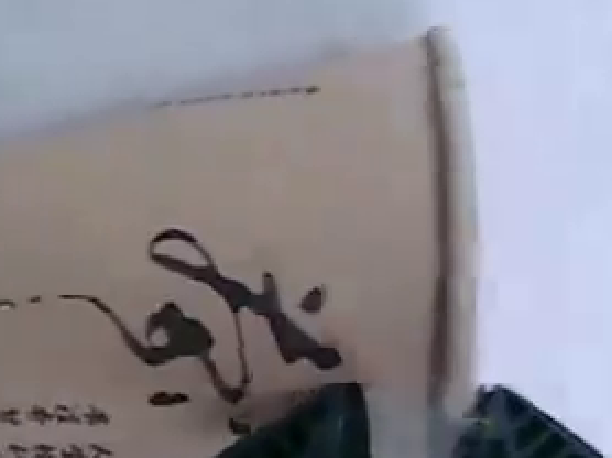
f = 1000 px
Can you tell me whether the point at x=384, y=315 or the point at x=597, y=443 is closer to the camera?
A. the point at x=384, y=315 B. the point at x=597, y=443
A.
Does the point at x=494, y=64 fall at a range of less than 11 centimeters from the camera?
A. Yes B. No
B.
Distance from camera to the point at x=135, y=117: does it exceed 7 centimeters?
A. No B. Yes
B.
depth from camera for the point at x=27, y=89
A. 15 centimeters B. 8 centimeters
A.
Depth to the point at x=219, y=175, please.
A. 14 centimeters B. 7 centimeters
A.
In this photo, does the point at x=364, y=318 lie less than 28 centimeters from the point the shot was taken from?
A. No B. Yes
B.
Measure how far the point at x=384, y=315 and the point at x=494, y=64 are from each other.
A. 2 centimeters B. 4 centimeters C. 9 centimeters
B.
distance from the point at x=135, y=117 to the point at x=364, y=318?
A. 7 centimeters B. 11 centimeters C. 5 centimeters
C.
